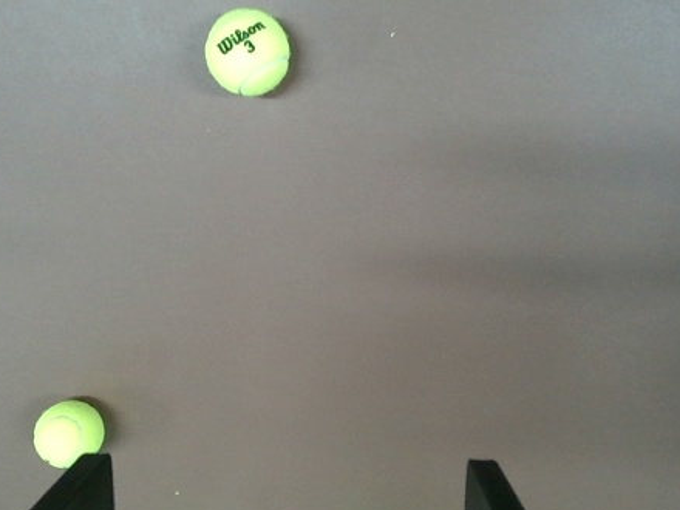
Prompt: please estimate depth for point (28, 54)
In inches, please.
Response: 20.6in.

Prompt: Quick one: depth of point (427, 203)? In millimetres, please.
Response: 561mm.

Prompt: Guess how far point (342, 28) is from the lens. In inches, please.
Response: 20.4in.

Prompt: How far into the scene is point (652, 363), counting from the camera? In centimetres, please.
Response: 60.8cm.

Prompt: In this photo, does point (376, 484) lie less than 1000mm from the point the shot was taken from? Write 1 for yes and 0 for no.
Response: 1

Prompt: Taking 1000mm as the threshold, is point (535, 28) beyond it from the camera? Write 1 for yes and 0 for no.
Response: 0

